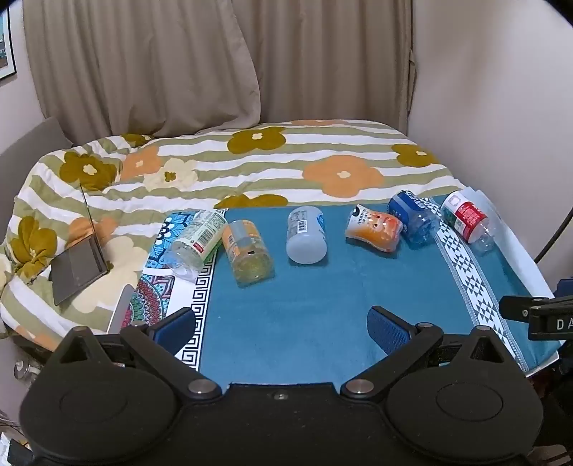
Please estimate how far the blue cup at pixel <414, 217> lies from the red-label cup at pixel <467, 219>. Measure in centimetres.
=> 12.2
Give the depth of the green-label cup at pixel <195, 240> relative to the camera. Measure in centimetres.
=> 37.8
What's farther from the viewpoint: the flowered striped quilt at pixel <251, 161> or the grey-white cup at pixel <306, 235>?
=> flowered striped quilt
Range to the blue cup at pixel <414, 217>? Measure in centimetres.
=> 39.6
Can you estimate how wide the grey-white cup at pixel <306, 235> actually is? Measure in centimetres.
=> 5.7
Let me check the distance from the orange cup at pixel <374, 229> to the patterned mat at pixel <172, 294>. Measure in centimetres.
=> 32.5
